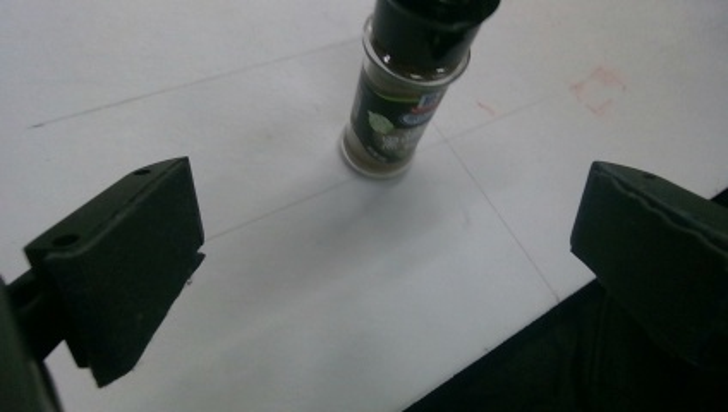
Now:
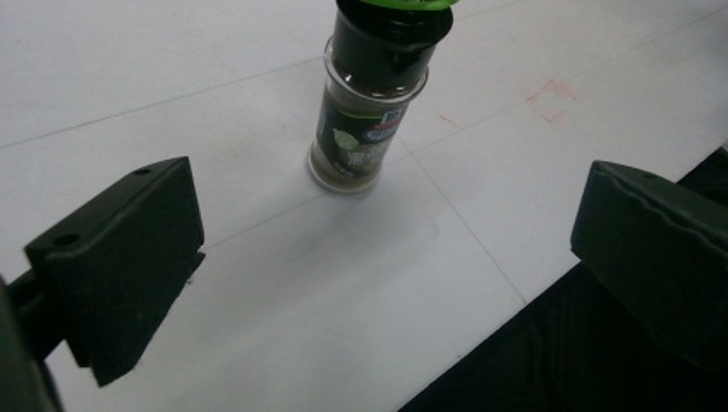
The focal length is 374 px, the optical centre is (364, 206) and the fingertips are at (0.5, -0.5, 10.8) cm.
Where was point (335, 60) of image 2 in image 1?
[374, 40]
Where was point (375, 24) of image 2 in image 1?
[418, 2]
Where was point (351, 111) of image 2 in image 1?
[388, 94]
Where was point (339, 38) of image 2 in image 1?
[379, 16]
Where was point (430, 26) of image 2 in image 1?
[475, 5]
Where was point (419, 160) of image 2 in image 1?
[454, 147]
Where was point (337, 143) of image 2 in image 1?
[371, 126]
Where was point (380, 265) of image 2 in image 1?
[408, 252]
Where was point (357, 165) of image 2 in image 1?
[391, 150]
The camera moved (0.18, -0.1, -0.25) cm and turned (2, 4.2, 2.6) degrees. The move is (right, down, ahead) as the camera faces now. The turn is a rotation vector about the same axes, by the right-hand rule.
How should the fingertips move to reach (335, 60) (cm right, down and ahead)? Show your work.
In image 1: (374, 40)
Lens distortion: small
Without the rotation = (374, 40) rotated by (-2, -4.2, -2.6) degrees = (339, 56)
Parallax in x = 339 - 335 = 4 px, too small to triangulate
Depth ≈ 13.9 cm
Right of the camera = (x - centre x) * depth / focal length = (335 - 364) * 13.9 / 374 = -1.1 cm
Down from the camera = (y - centre y) * depth / focal length = (60 - 206) * 13.9 / 374 = -5.4 cm
Offset = (right, down, depth) - fingertips = (-1.1, -5.4, 13.9) - (0.5, -0.5, 10.8) = (-1.6, -4.9, 3.1) cm
Between the fingers? no
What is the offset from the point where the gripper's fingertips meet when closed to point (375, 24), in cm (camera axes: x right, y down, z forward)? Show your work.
In image 1: (418, 2)
Lens distortion: small
Without the rotation = (418, 2) rotated by (-2, -4.2, -2.6) degrees = (381, 18)
Parallax in x = 381 - 375 = 6 px, too small to triangulate
Depth ≈ 11.6 cm
Right of the camera = (x - centre x) * depth / focal length = (375 - 364) * 11.6 / 374 = 0.3 cm
Down from the camera = (y - centre y) * depth / focal length = (24 - 206) * 11.6 / 374 = -5.6 cm
Offset = (right, down, depth) - fingertips = (0.3, -5.6, 11.6) - (0.5, -0.5, 10.8) = (-0.2, -5.1, 0.8) cm
Between the fingers? no
